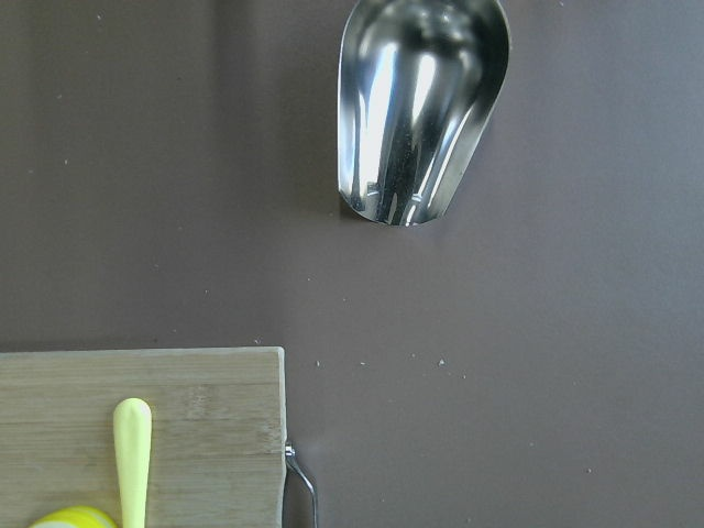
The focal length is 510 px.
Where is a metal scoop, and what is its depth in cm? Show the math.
Pixel: (424, 103)
Endpoints: (338, 113), (491, 113)
Size in the image = 491 - 338 = 153 px
Real size: about 9.3 cm
Depth = focal length * real size / size in the image = 510 * 9.3 / 153 = 31.0 cm
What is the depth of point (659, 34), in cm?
33.3
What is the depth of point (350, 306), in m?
0.34
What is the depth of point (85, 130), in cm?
33.3
